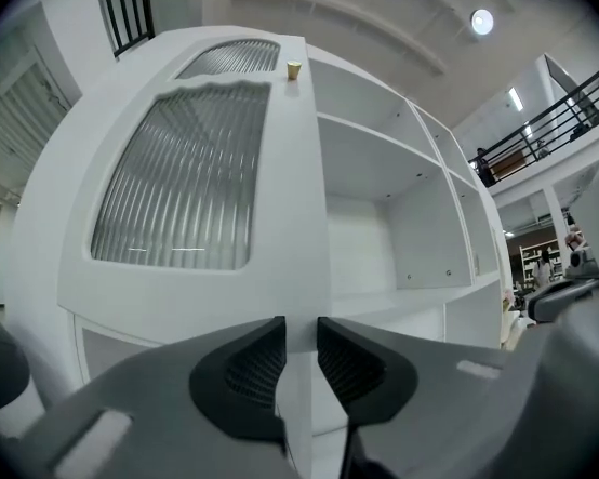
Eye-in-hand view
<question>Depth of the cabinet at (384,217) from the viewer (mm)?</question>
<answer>About 526 mm.</answer>
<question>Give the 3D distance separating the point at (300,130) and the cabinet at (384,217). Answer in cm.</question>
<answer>approx 48.9 cm</answer>
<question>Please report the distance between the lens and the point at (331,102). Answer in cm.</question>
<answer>45.9 cm or so.</answer>
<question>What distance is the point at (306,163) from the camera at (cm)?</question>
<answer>Looks like 13.1 cm.</answer>
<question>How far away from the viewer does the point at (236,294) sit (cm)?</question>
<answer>Roughly 10.4 cm from the viewpoint.</answer>
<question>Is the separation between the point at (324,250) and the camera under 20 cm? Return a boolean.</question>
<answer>True</answer>
